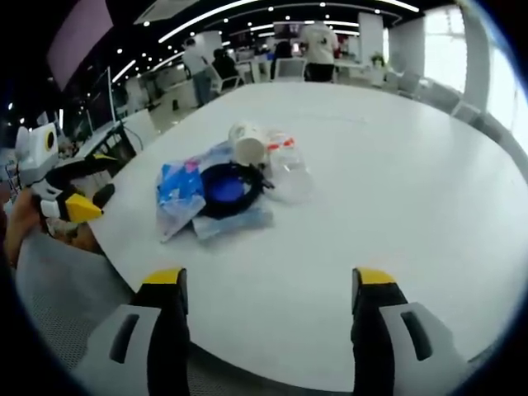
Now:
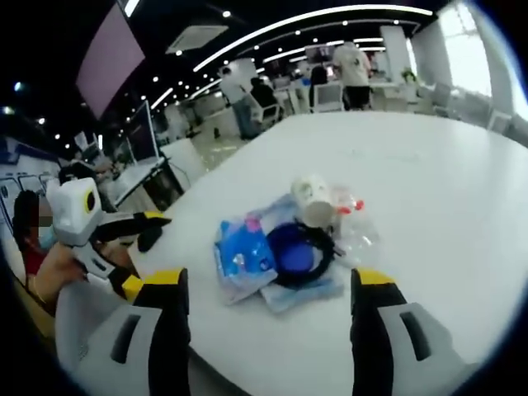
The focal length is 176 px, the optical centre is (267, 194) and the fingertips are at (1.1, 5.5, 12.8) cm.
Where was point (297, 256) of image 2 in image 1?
[227, 190]
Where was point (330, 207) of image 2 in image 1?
[261, 145]
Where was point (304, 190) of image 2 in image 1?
[237, 132]
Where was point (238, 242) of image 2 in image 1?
[175, 181]
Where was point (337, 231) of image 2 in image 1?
[268, 168]
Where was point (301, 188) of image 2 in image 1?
[236, 131]
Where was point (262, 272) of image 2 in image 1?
[191, 199]
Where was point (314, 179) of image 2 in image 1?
[250, 124]
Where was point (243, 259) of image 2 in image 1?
[178, 193]
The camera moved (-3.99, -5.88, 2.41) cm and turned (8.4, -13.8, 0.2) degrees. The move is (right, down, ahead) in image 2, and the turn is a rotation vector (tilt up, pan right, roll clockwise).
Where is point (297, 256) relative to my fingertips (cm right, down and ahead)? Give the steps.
Match in image 1: (227, 190)
Lens distortion: too large to triangulate
Depth ≈ 24.7 cm
Right of the camera ≈ 4.4 cm
Down from the camera ≈ 9.3 cm
Offset = (right, down, depth) − fingertips = (4.4, 9.3, 24.7) − (1.1, 5.5, 12.8) = (3.3, 3.8, 11.9) cm
Is that point where the fingertips would close? no
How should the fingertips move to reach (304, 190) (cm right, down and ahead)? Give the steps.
Match in image 1: (237, 132)
Lens distortion: too large to triangulate
Depth ≈ 28.7 cm
Right of the camera = (x − centre x) × depth ÷ focal length = (304 − 267) × 28.7 ÷ 176 = 6.0 cm
Down from the camera = (y − centre y) × depth ÷ focal length = (190 − 194) × 28.7 ÷ 176 = -0.7 cm
Offset = (right, down, depth) − fingertips = (6.0, -0.7, 28.7) − (1.1, 5.5, 12.8) = (4.9, -6.2, 15.9) cm
Is that point where the fingertips would close? no
